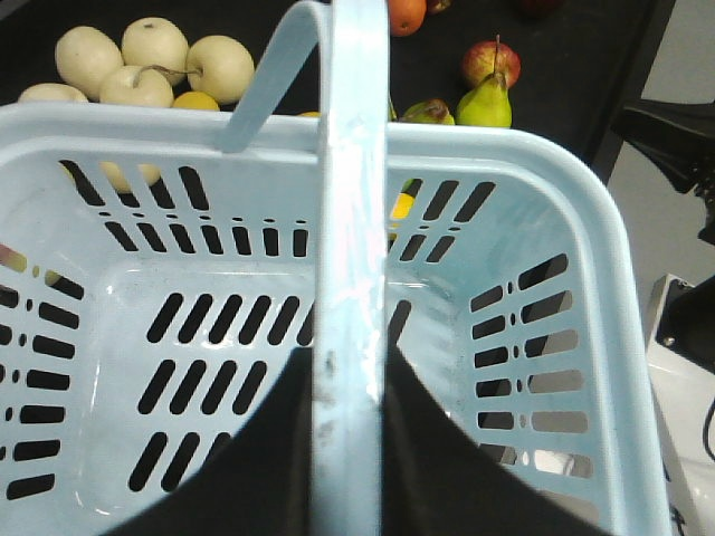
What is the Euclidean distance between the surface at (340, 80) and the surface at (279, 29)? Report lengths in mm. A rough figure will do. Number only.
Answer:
39
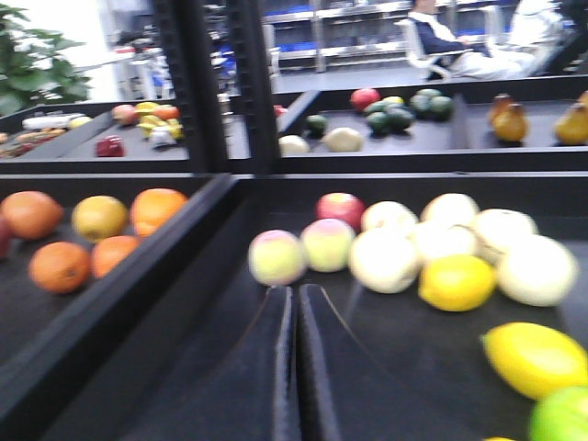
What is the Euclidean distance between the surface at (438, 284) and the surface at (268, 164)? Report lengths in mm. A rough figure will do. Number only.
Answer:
434
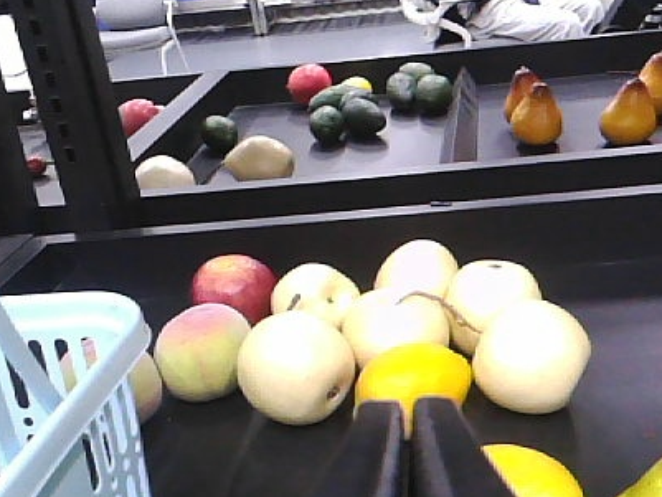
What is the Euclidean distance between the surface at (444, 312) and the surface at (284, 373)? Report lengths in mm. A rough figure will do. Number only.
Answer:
137
